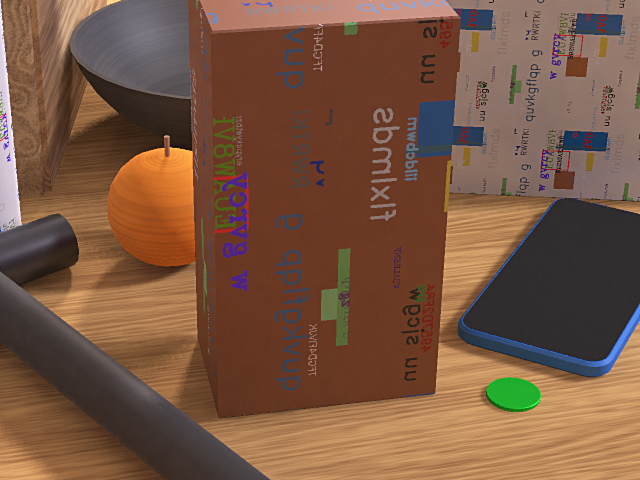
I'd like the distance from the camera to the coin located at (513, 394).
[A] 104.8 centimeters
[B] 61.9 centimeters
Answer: [B]
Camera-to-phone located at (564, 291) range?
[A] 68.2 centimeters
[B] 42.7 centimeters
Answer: [A]
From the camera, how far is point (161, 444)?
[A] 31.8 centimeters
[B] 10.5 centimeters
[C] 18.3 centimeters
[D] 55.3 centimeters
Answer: [D]
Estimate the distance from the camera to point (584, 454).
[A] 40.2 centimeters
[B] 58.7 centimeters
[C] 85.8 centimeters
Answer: [B]
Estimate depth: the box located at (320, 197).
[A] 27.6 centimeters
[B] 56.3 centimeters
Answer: [B]
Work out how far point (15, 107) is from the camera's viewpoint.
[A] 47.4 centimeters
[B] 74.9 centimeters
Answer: [B]
